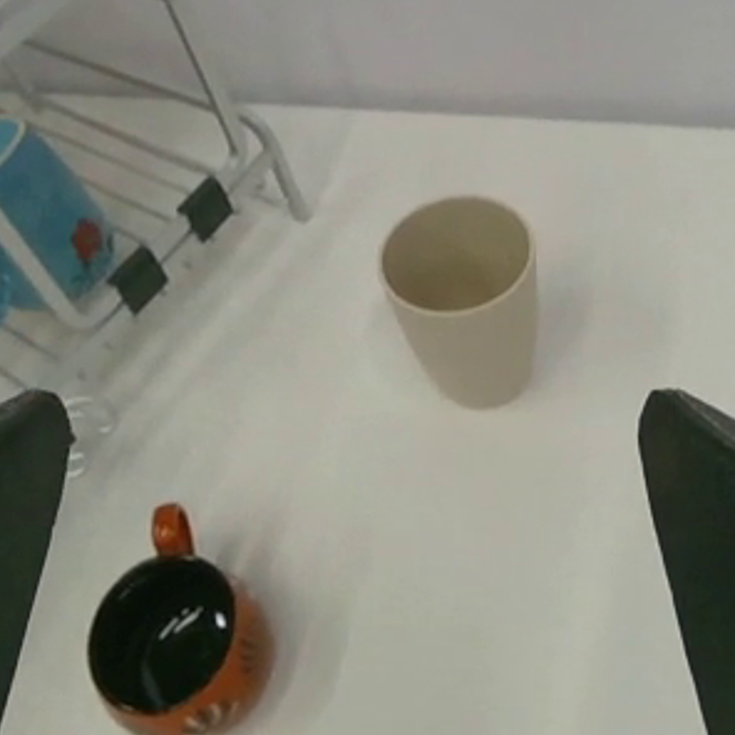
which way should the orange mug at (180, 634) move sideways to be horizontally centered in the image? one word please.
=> right
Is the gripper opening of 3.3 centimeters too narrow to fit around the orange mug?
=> yes
